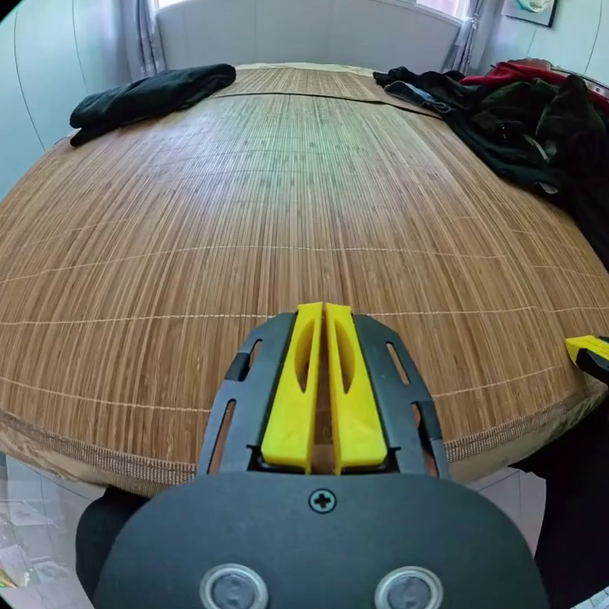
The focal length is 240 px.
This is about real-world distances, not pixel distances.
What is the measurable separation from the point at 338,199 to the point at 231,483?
0.838 feet

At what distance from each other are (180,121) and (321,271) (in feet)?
1.596

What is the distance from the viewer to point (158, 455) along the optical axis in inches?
4.47

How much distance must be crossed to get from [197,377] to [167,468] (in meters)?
0.060

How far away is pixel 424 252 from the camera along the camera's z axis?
211 mm

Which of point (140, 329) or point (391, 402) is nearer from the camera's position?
point (391, 402)

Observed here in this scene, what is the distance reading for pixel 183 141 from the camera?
32.4cm

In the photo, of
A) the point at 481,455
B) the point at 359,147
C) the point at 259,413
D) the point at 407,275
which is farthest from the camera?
the point at 359,147

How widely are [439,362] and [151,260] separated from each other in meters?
0.250

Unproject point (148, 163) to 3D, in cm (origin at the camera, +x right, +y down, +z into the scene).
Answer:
(-23.9, -21.4, 29.0)

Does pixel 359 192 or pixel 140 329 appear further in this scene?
pixel 359 192

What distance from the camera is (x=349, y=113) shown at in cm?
41.1

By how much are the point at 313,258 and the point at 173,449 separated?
0.170 meters

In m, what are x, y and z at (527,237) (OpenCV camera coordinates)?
(0.312, -0.100, 0.244)

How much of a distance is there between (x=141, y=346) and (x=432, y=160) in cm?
45.5

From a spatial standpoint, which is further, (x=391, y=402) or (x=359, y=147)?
(x=359, y=147)

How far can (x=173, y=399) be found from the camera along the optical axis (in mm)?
132

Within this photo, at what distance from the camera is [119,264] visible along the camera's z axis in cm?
19.0

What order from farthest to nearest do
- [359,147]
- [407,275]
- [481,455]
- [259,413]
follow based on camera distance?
[359,147], [407,275], [481,455], [259,413]

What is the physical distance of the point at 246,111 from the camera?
0.393 meters

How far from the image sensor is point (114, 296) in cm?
17.2

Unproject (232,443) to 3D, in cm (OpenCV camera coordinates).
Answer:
(-2.2, 4.0, 6.2)

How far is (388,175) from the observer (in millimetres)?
282
